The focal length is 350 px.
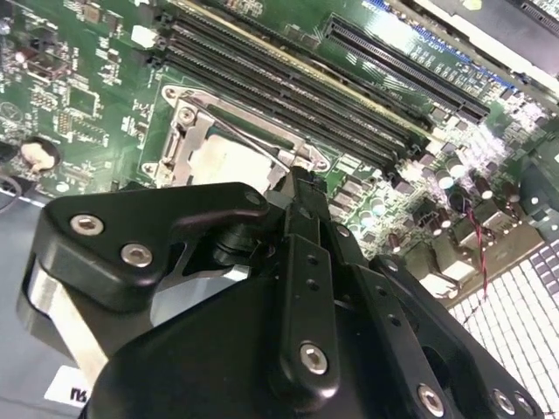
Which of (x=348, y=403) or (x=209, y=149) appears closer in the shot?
(x=348, y=403)

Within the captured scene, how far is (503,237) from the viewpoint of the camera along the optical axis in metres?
0.21

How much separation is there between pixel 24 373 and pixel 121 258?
16.6 centimetres

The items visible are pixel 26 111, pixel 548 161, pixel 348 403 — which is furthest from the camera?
pixel 26 111

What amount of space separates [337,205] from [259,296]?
0.479 ft

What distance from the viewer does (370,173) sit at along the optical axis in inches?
8.18

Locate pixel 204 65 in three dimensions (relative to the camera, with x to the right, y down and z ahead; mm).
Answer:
(-37, -73, 175)

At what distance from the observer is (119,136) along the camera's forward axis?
208 millimetres

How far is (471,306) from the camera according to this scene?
211 mm

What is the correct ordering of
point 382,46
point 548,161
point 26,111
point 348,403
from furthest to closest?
point 26,111 → point 548,161 → point 382,46 → point 348,403

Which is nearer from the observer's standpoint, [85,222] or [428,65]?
[85,222]

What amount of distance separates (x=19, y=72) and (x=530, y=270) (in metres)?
0.30

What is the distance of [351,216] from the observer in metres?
0.23

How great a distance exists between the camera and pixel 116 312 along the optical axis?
0.07 meters

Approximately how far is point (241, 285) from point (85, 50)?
6.48 inches

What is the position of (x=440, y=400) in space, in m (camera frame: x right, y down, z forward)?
(0.031, 0.037, 0.065)

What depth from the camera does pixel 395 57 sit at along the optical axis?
0.16 metres

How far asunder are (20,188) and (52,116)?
0.203ft

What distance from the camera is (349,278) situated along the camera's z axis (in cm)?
9.9

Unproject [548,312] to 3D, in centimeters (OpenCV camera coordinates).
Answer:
(13.4, 5.1, 16.9)

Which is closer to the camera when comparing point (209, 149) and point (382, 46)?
point (382, 46)

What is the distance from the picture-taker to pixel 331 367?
0.06 metres

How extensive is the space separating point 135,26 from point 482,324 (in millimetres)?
239
